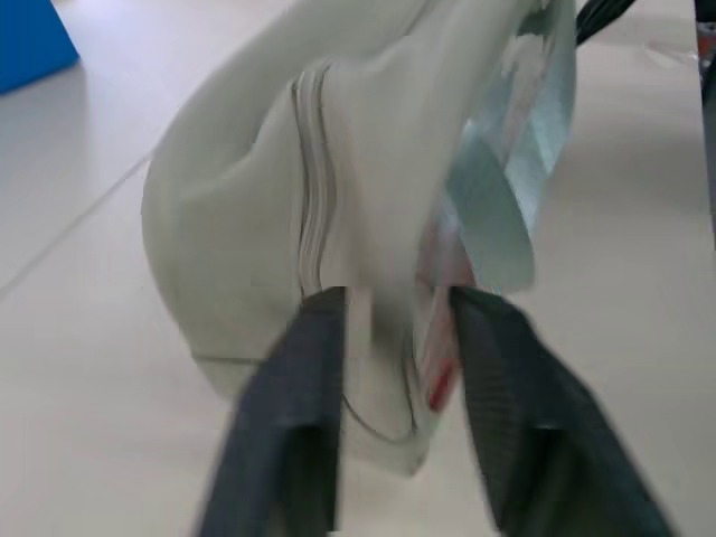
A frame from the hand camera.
Depth of the surface at [341, 292] from the viewer? In cm, please. 9.1 cm.
Estimate depth: the surface at [78, 251]. In cm, please. 27.2 cm.
Work out how far the surface at [348, 196] is from the camera's viewpoint. In cm, please. 10.5 cm.
The surface at [78, 251] is how far from the surface at [354, 201]? In cm, please. 24.3 cm.
Checking: how far is the surface at [688, 66] from my camera right now? In cm, please. 39.7 cm.
Say whether the surface at [354, 201] is located less than 5.2 cm from the camera that shot this. No.
